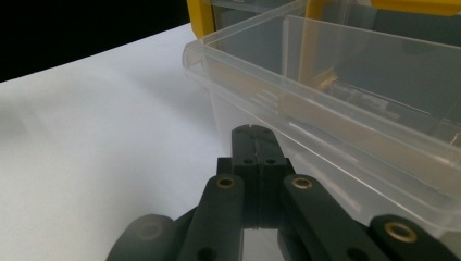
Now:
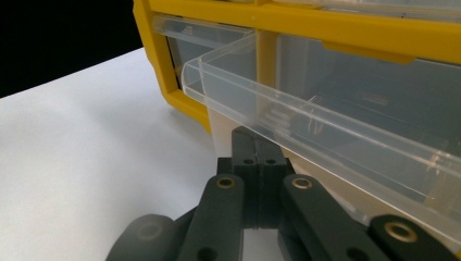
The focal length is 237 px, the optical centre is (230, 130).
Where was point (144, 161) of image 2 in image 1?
[189, 120]
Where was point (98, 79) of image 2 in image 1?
[138, 54]
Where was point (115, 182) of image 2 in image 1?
[166, 135]
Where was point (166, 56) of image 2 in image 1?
[211, 27]
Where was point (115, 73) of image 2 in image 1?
[154, 49]
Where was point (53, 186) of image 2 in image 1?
[112, 137]
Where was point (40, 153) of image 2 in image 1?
[96, 112]
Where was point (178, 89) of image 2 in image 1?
hidden
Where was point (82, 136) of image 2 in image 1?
[131, 99]
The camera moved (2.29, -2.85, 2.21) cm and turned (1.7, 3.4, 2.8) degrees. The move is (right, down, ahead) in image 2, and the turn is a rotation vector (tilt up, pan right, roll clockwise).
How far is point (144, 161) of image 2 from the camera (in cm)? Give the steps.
Match in image 1: (189, 120)
Lens distortion: small
With the camera's turn undone = (189, 120) rotated by (-1.7, -3.4, -2.8) degrees = (174, 129)
Parallax in y = 129 - 161 = -32 px
Pixels from centre = 129 - 130 = -1 px
Depth = (focal length * move down - pixels from centre * move ahead) / parallax = (237 * (-2.85) - (-1) * 2.21) / (-32) = (-675.45 - (-2.21)) / (-32) = -673.24 / (-32) = 21.0 cm
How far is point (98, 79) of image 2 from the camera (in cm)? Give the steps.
Match in image 1: (138, 54)
Lens distortion: small
With the camera's turn undone = (138, 54) rotated by (-1.7, -3.4, -2.8) degrees = (119, 65)
Parallax in x = 119 - 98 = 21 px
Pixels from centre = 119 - 230 = -111 px
Depth = (focal length * move right - pixels from centre * move ahead) / parallax = (237 * 2.29 - (-111) * 2.21) / 21 = (542.73 - (-245.31)) / 21 = 788.04 / 21 = 37.5 cm
